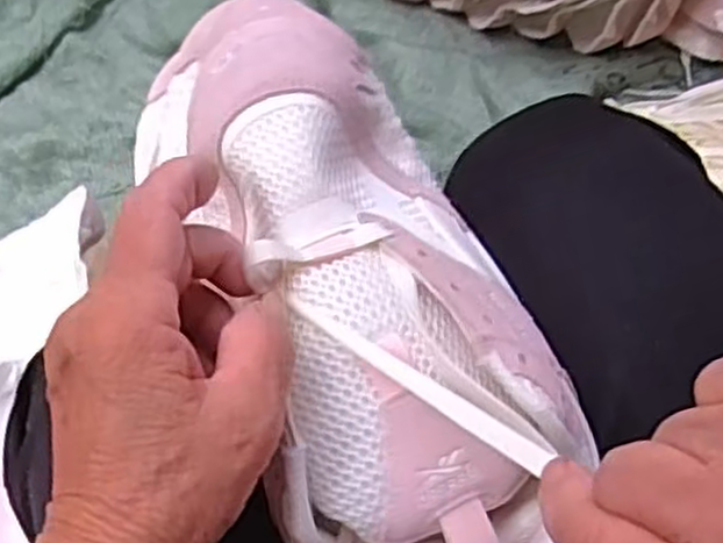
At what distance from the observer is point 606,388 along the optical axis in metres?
0.32

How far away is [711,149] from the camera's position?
0.75m

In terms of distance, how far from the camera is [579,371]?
0.33 m

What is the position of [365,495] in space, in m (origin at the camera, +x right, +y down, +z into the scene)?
(0.001, 0.073, 0.291)

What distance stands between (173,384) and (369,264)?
0.09 meters

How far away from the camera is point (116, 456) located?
24.3 cm

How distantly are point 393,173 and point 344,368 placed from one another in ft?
0.29

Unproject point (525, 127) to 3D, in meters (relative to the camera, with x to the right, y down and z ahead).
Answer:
(0.068, -0.059, 0.375)

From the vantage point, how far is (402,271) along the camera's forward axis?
0.31 m

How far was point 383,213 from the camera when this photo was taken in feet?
1.07

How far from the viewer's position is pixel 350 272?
0.31 meters

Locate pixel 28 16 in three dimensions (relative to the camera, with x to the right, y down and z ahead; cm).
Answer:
(-31.2, -23.7, 86.9)

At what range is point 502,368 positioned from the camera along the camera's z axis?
29.1cm

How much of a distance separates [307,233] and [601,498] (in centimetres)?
13.9

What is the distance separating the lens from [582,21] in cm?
83.2
